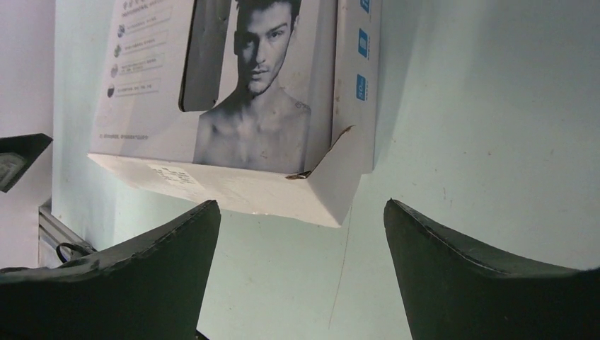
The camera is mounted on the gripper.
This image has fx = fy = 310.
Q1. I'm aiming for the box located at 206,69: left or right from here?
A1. Left

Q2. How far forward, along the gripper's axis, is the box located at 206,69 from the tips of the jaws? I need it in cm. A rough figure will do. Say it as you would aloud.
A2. Eleven centimetres

